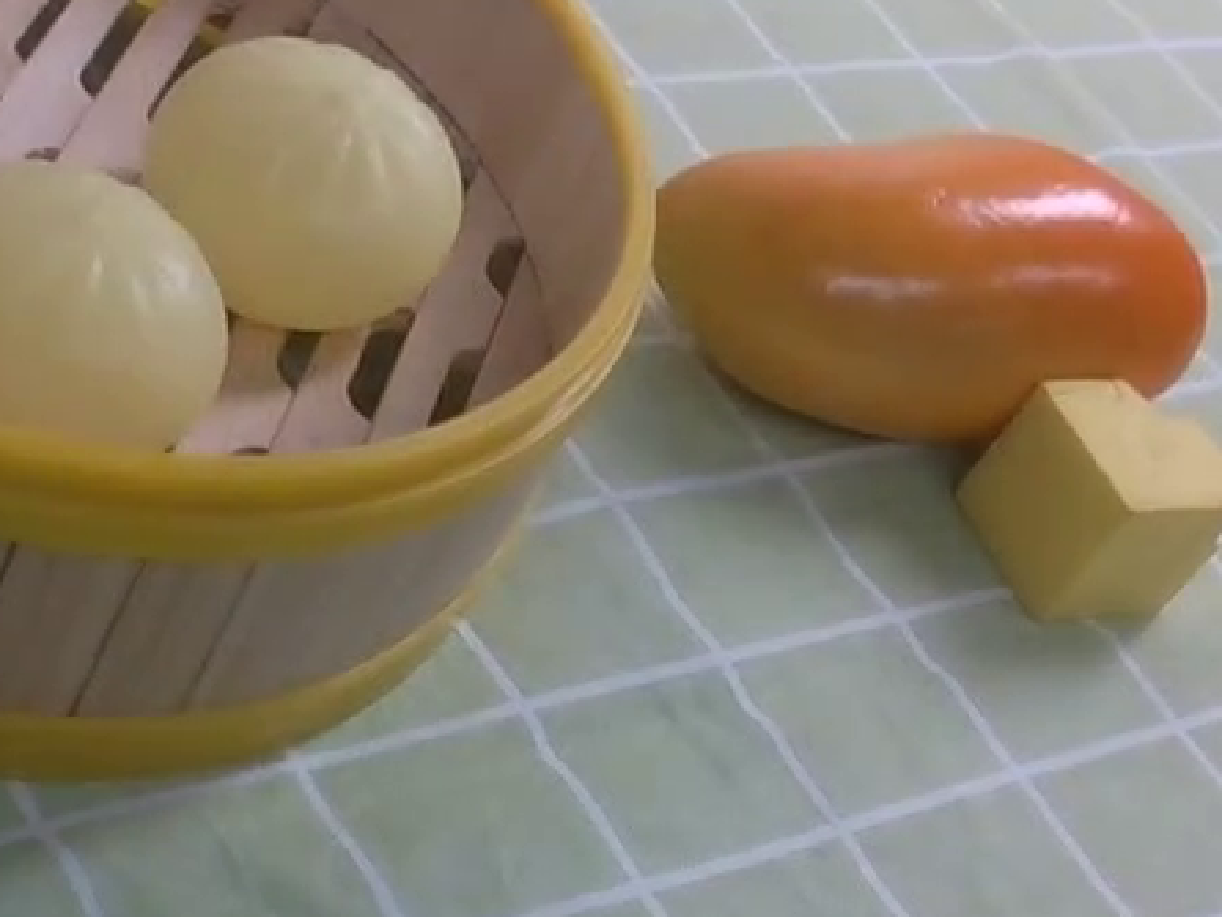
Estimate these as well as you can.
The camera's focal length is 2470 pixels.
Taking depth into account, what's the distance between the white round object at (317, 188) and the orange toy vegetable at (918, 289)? About 14.1 cm
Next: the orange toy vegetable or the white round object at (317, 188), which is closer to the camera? The white round object
